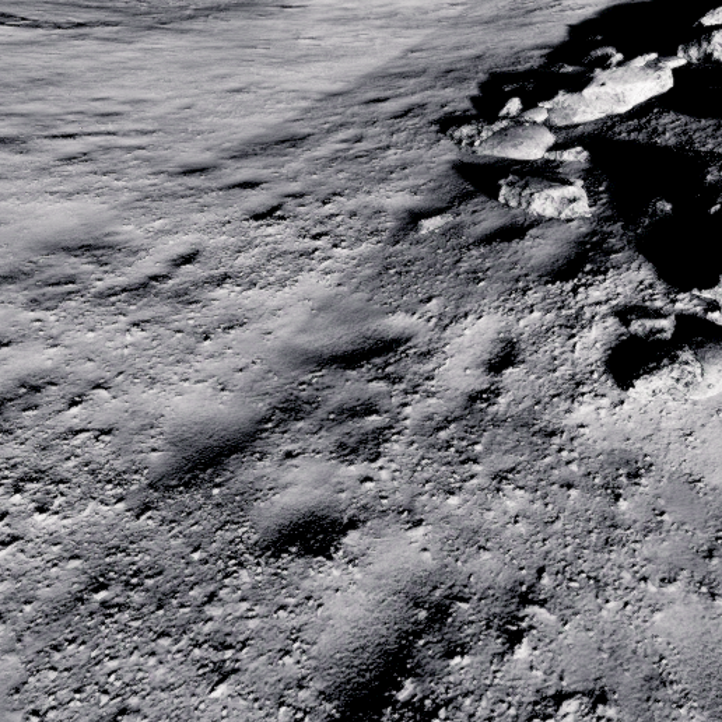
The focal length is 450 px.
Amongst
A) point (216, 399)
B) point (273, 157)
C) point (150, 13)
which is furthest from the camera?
point (150, 13)

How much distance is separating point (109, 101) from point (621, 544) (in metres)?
12.2

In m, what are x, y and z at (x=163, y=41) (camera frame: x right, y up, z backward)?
(-5.58, 9.07, -13.65)

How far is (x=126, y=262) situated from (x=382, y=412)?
159 inches

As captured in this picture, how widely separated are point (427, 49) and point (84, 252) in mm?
10572

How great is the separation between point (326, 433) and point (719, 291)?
146 inches

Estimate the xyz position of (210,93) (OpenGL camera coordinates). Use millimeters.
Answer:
(-3277, 5885, -10450)

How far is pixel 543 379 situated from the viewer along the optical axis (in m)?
3.95

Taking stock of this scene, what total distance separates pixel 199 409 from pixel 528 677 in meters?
3.33

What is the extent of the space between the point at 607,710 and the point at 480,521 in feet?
4.09

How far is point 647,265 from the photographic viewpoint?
4441mm

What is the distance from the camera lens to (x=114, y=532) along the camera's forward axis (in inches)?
134

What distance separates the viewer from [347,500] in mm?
3393

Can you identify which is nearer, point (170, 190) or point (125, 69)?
point (170, 190)

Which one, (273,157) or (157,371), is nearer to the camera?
(157,371)

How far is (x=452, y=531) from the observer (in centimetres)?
312

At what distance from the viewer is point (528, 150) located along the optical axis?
6.72m

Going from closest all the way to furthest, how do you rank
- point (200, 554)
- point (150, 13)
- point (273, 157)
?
point (200, 554), point (273, 157), point (150, 13)

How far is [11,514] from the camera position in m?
3.53

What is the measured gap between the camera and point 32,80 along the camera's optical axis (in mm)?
11148

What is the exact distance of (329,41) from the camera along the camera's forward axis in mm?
13277

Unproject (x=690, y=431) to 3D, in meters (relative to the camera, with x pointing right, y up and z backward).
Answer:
(2.66, -0.57, -3.41)

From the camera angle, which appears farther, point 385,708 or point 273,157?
point 273,157
